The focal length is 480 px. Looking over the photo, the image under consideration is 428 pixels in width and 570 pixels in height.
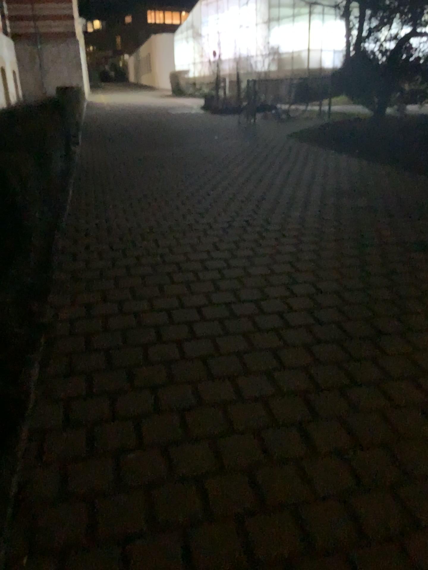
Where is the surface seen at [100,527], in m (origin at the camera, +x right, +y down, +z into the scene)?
(-0.38, 0.84, 1.62)

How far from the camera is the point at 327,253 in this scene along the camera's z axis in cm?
403

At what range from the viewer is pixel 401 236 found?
451 centimetres

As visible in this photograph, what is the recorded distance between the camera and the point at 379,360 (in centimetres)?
258

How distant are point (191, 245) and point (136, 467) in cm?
259

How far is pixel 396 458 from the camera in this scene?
194 cm

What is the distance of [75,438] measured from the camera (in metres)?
2.01

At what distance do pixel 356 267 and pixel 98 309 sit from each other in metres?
2.01

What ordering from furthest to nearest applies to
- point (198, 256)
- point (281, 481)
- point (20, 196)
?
point (198, 256) > point (20, 196) > point (281, 481)

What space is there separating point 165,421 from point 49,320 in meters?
1.19

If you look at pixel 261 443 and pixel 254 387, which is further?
pixel 254 387

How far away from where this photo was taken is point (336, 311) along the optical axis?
309cm

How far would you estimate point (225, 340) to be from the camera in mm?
2760

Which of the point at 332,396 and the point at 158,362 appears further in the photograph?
the point at 158,362

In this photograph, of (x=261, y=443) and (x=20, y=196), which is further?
(x=20, y=196)

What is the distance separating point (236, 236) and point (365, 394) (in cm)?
240

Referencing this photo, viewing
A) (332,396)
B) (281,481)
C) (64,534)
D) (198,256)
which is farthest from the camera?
(198,256)

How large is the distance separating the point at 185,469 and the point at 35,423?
717 millimetres

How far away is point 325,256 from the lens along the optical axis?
3.99 metres

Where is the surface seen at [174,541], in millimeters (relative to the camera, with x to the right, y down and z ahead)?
(-129, 868, 1580)

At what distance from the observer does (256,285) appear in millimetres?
3471

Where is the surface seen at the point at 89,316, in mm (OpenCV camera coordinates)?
(-777, 235, 3000)

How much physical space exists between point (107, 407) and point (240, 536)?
88cm
